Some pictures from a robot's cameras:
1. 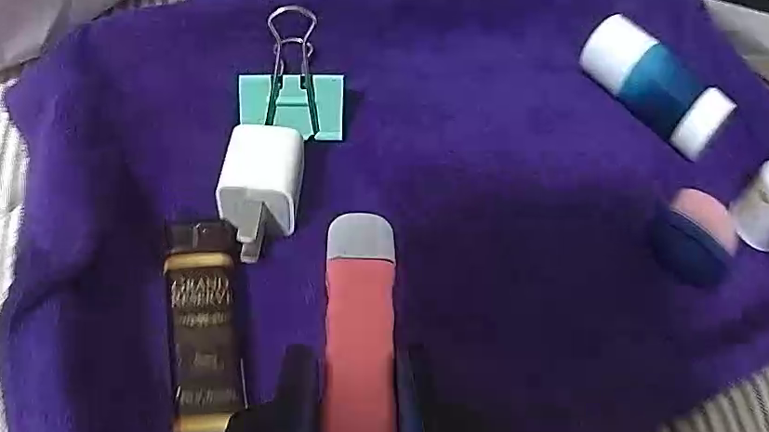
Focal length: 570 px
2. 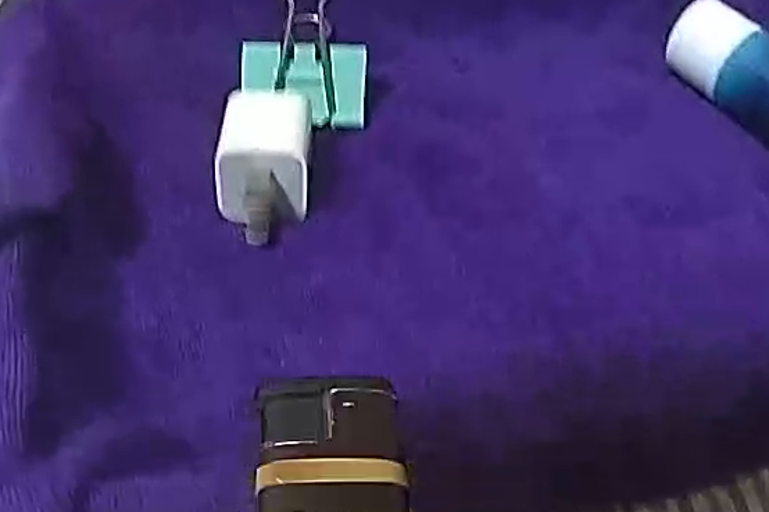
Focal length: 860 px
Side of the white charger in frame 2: left.
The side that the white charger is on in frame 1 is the left.
